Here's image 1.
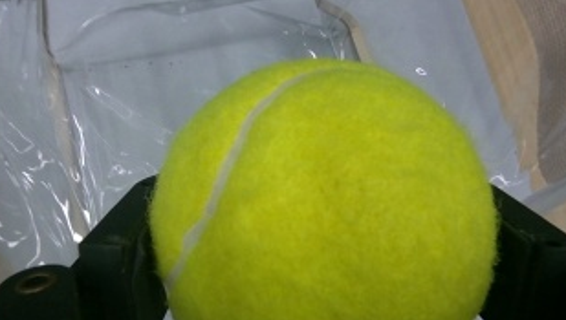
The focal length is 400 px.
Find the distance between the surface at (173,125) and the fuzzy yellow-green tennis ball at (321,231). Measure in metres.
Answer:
Approx. 0.26 meters.
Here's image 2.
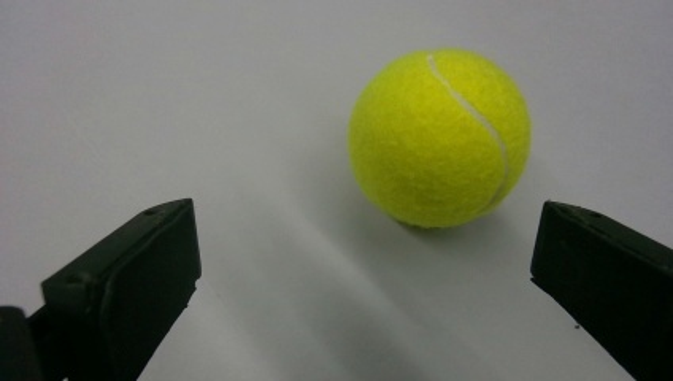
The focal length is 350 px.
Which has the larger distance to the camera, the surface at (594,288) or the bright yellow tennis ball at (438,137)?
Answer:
The bright yellow tennis ball at (438,137).
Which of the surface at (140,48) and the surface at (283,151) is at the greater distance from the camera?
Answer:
The surface at (140,48).
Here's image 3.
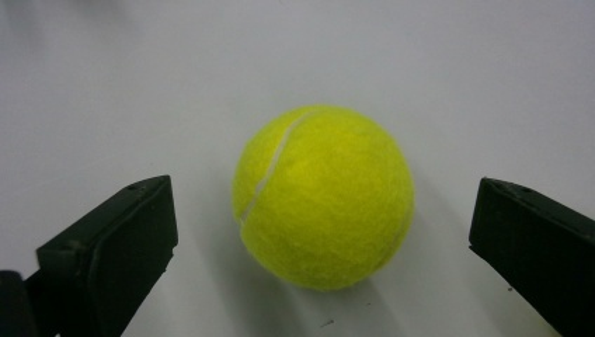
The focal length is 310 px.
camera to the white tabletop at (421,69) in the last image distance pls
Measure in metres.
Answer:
Approx. 0.19 meters.
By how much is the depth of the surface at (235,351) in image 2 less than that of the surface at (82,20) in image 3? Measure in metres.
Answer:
0.06 meters.
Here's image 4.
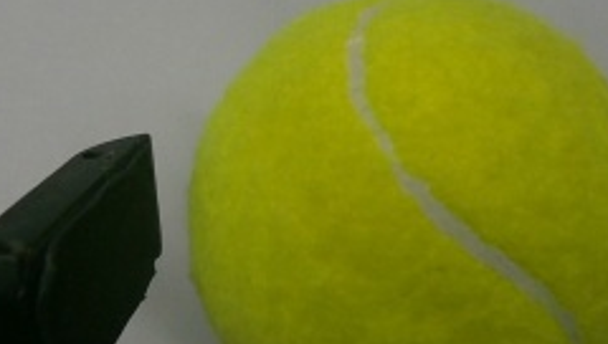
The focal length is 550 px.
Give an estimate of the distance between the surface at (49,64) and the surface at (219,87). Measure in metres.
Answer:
Approx. 0.04 meters.
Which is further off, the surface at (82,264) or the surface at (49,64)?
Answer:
The surface at (49,64).
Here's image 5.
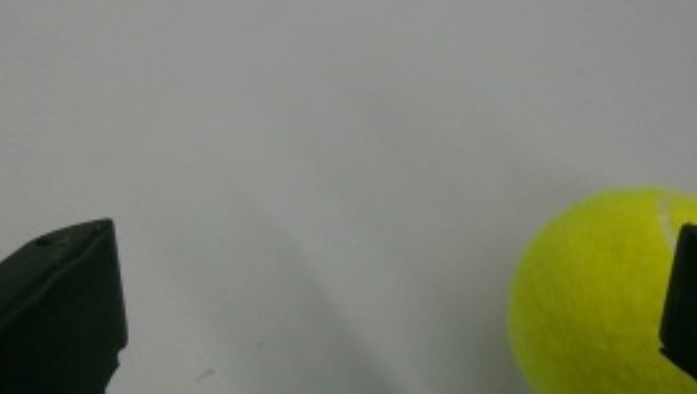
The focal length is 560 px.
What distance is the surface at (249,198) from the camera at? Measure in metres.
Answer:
Approx. 0.20 meters.
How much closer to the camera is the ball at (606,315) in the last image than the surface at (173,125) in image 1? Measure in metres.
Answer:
0.18 meters.
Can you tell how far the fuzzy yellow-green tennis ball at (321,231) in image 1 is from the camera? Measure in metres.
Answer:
Approx. 0.06 meters.
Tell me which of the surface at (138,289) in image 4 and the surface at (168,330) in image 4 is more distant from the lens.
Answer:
The surface at (168,330) in image 4.
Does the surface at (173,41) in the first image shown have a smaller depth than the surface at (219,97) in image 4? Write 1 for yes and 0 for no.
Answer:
0
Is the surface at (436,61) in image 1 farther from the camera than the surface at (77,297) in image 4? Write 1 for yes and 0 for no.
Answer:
1
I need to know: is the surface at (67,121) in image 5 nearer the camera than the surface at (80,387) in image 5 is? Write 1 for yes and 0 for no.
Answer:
0
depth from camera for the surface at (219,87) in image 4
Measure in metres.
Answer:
Approx. 0.13 meters.
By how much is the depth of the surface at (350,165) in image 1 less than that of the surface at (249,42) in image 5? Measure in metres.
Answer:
0.17 meters.
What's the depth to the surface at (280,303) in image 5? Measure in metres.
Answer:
Approx. 0.18 meters.
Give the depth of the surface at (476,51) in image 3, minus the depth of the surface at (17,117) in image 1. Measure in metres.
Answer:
-0.08 meters.
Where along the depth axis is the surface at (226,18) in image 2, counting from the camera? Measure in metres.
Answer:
Approx. 0.21 meters.
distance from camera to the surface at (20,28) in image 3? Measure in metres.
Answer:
Approx. 0.19 meters.
